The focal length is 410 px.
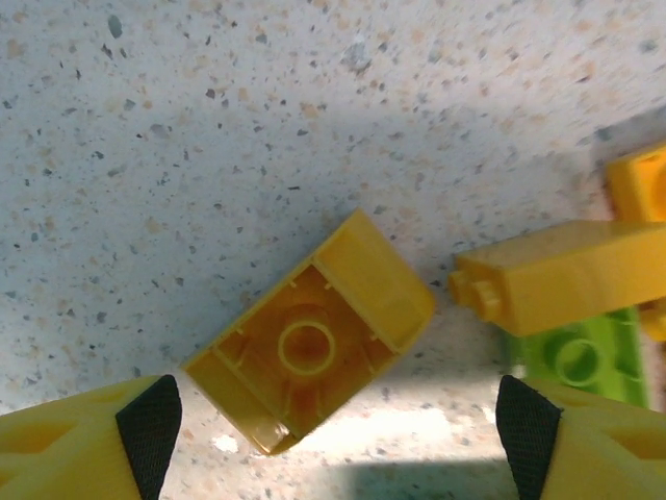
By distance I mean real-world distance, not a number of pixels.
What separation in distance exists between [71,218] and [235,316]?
0.170 ft

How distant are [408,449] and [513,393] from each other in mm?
47

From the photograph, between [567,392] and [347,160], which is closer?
[567,392]

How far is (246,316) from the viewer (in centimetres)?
9.6

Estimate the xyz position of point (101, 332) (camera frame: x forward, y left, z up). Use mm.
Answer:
(113, 65, -23)

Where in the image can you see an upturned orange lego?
(312, 349)

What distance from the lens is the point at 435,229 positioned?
4.50 inches

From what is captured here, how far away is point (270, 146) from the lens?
4.33 inches

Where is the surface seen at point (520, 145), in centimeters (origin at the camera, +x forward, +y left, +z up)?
(11.3, -5.3, 2.9)

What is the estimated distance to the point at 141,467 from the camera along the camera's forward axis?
0.079m

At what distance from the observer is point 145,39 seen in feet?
0.347

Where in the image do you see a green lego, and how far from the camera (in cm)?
[584, 359], 11.1 cm

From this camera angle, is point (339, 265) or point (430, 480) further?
point (430, 480)

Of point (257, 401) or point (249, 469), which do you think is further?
point (249, 469)

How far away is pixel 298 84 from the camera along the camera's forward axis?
0.109 metres

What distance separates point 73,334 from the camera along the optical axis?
0.112 meters

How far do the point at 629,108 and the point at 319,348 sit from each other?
109 mm

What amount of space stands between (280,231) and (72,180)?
0.058 metres

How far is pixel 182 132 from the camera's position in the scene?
0.356 feet
